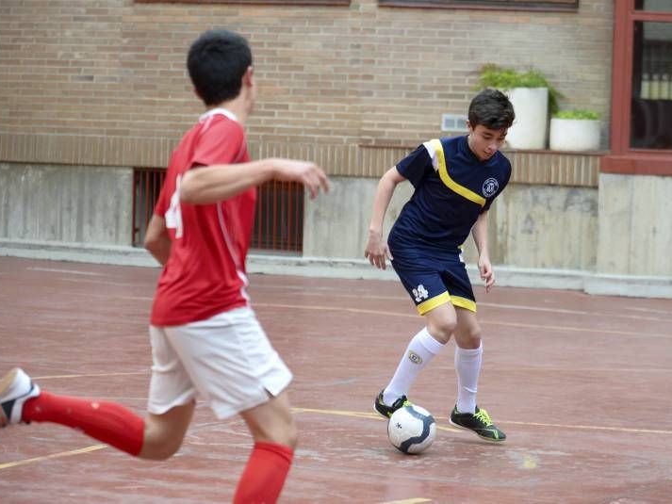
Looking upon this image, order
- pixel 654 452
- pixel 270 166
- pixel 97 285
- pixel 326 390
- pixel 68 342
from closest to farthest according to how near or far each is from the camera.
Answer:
1. pixel 270 166
2. pixel 654 452
3. pixel 326 390
4. pixel 68 342
5. pixel 97 285

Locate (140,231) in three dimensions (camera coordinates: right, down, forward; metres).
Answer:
(-2.67, -0.28, 19.52)

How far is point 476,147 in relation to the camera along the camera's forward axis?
7.85m

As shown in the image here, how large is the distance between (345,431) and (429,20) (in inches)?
423

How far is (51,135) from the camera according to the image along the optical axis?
63.2 ft

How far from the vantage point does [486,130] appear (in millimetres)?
7661

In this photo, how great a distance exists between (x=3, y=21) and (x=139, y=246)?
360 cm

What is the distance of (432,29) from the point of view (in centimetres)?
1801

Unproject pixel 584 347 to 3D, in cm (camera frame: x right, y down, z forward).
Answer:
(219, 84, 1255)

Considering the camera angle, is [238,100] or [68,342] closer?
[238,100]

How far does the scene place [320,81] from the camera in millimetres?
18299

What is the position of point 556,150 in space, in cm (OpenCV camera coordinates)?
(271, -125, 1748)

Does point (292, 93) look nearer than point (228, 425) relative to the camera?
No

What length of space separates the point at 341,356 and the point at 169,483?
4.87m

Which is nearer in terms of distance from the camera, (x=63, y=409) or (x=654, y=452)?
(x=63, y=409)

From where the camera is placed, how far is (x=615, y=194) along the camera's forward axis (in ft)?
56.0

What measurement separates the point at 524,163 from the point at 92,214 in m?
5.88

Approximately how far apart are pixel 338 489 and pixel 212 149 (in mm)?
2391

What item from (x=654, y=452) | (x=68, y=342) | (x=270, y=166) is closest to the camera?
(x=270, y=166)

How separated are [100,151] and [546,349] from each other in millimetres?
8668

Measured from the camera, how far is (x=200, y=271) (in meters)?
4.87

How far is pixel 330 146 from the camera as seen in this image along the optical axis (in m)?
18.2

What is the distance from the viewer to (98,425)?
5.21 metres
